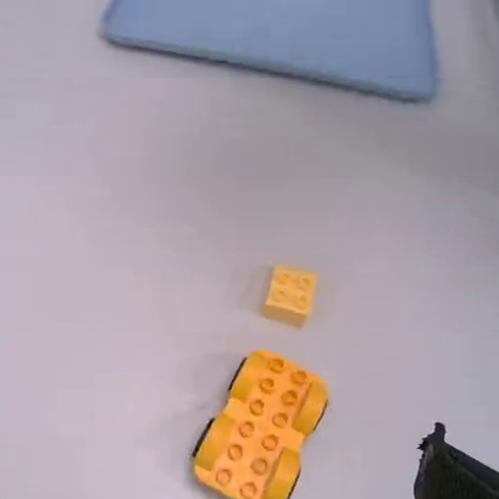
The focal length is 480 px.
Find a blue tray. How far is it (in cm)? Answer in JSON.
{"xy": [270, 37], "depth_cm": 54.2}
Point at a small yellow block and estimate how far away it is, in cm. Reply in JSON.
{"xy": [289, 297], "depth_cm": 34.3}
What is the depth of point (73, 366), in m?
0.325
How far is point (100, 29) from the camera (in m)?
0.541
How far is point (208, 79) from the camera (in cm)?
50.5
